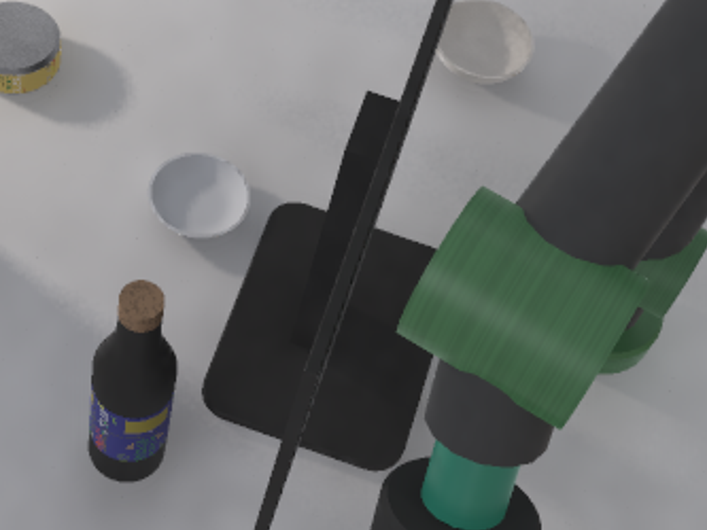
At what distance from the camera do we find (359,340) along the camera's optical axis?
1.23 metres

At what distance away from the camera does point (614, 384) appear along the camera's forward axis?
4.128 ft

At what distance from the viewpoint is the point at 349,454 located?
3.839 ft

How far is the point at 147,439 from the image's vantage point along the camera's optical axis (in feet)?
3.54

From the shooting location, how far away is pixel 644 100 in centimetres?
66.1

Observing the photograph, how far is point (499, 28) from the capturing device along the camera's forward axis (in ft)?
4.69

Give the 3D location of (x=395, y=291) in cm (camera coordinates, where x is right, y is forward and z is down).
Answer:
(3.6, 125.7, 2.3)

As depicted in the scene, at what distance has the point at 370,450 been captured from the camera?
1175 millimetres

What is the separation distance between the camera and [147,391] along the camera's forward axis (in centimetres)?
101.5

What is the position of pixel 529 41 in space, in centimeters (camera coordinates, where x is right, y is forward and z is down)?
(16.5, 140.5, -21.1)

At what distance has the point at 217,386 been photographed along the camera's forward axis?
3.874 feet

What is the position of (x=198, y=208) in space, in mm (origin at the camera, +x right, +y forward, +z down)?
(-134, 1274, -49)
